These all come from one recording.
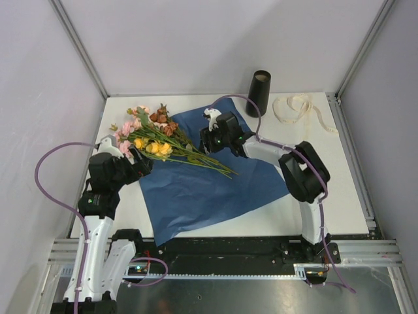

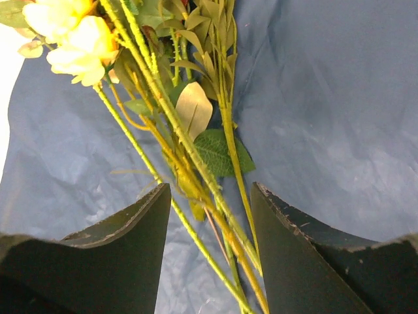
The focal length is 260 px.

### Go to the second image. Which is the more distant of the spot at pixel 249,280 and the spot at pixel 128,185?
The spot at pixel 128,185

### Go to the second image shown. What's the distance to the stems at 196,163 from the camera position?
Approx. 193mm

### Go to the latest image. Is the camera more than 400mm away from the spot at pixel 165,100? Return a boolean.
False

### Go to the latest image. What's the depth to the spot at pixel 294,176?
Approx. 196mm

